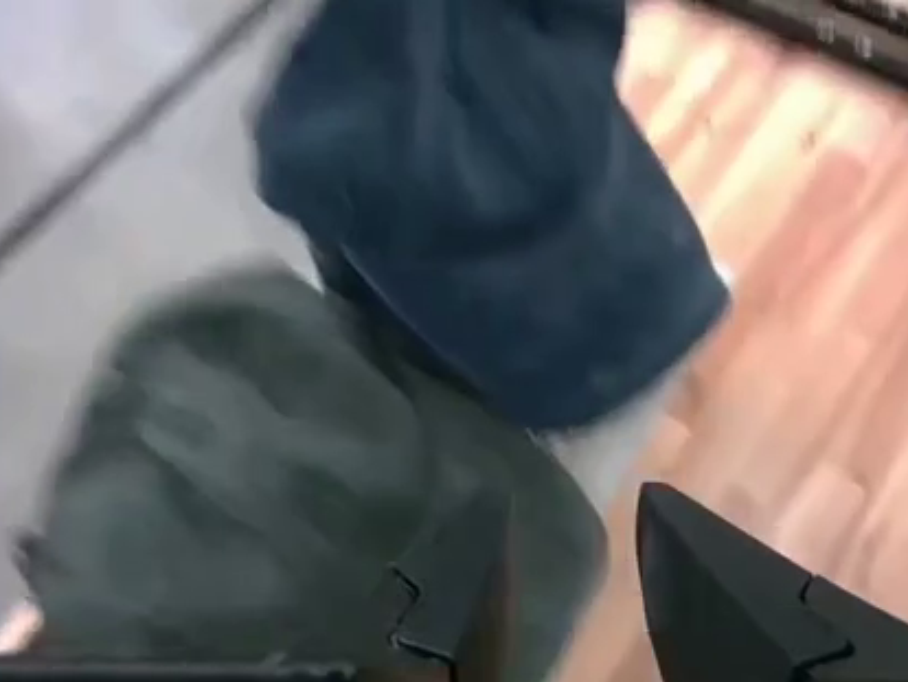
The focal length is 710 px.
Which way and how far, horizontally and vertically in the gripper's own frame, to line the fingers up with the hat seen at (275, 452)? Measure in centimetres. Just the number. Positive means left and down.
[10.0, 5.7]
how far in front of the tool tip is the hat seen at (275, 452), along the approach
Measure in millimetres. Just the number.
153
